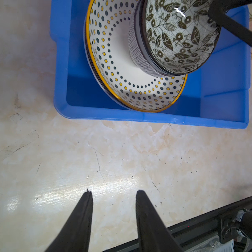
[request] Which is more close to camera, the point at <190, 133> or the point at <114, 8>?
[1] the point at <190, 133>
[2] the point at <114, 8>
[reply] 2
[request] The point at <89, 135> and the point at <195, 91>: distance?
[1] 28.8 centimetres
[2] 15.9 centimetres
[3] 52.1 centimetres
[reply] 1
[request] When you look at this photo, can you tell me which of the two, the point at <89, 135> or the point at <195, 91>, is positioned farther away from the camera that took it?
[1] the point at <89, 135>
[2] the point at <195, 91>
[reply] 2
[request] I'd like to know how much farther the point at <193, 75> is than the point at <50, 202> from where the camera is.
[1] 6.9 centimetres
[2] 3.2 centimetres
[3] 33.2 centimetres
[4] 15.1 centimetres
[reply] 4
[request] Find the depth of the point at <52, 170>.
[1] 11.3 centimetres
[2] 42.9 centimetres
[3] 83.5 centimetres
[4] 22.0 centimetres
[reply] 4
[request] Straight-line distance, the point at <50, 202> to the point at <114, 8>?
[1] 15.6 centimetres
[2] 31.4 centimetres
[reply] 2
